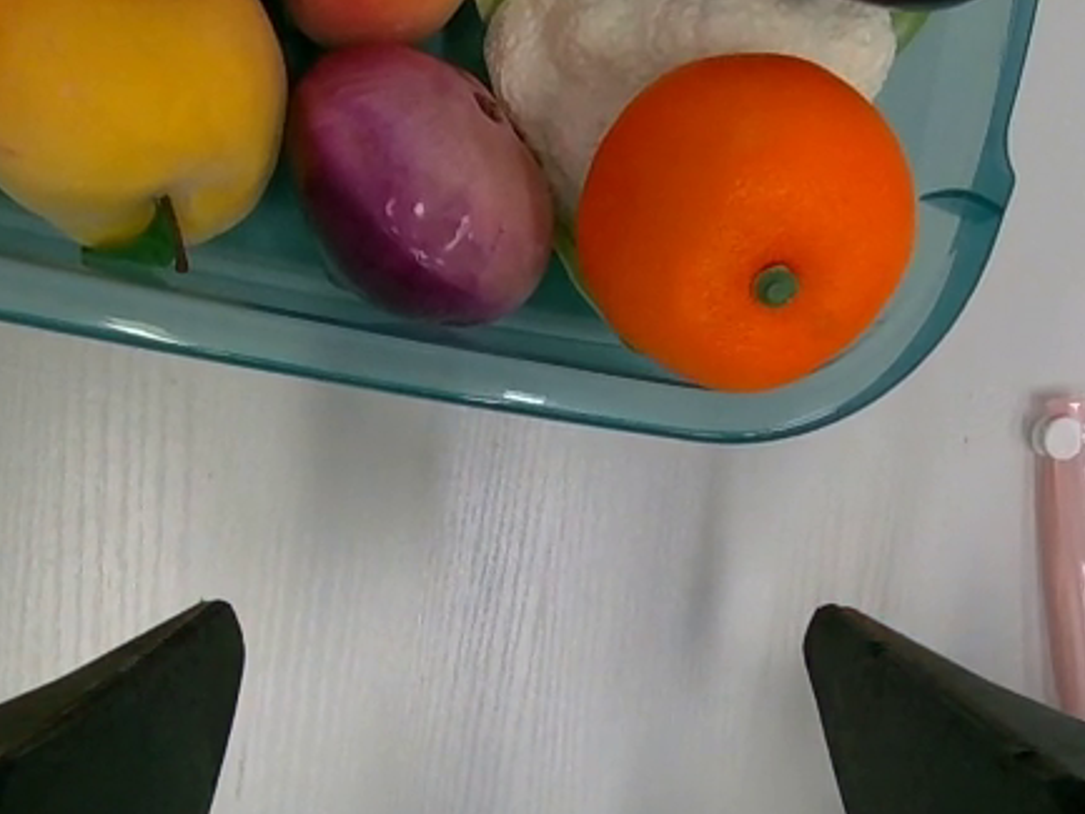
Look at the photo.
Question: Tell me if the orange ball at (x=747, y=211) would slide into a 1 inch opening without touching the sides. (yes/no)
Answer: no

